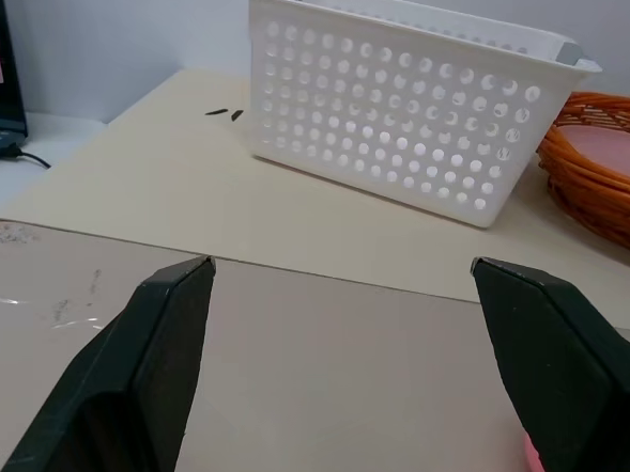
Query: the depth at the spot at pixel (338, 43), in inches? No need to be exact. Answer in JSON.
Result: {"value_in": 12}
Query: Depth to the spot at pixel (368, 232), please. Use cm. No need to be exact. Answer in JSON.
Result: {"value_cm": 31}
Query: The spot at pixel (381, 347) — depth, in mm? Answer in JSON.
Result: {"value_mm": 225}
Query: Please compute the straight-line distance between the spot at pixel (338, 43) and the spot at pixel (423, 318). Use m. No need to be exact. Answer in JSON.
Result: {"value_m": 0.20}
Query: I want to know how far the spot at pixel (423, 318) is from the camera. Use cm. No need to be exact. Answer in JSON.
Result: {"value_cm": 25}
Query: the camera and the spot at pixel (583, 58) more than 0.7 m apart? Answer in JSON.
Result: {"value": false}
